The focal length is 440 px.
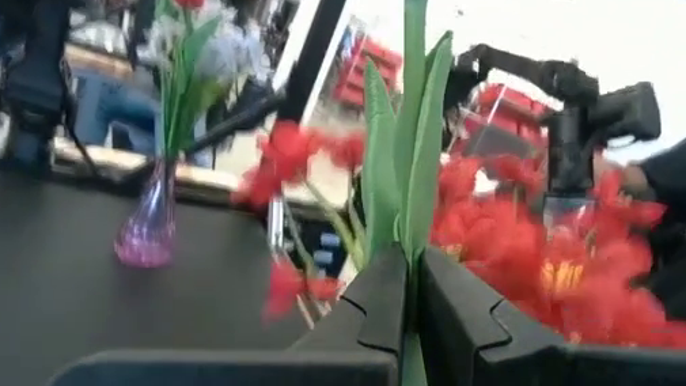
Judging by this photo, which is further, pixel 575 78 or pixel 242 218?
pixel 242 218

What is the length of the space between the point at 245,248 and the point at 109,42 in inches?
55.55

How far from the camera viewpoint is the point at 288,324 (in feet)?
1.88

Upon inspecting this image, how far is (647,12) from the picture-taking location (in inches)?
134.70

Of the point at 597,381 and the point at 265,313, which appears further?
the point at 265,313

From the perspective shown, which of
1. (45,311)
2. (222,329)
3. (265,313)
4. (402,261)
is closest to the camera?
(402,261)

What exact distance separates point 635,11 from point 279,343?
4200mm

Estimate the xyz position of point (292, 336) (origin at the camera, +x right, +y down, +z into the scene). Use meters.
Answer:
(-0.062, 0.180, 0.558)

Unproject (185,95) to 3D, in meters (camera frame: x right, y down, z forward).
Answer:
(-0.181, -0.112, 0.519)

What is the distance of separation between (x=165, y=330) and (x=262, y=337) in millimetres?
110

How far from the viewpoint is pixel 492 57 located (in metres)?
0.70

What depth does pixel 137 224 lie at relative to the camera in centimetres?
56.8

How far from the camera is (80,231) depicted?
591 millimetres

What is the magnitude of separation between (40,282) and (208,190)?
1.203 feet

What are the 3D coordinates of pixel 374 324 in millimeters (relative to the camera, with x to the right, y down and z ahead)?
(5, 20, 66)

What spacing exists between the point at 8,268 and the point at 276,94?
1.461ft

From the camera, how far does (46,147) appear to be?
671 mm

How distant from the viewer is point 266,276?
663 millimetres

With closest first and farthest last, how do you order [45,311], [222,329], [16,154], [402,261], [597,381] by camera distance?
[597,381] → [402,261] → [45,311] → [222,329] → [16,154]

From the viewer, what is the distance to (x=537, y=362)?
0.04m

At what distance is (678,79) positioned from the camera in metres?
3.35

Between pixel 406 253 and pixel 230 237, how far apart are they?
665 millimetres

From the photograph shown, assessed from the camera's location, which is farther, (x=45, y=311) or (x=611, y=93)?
(x=611, y=93)
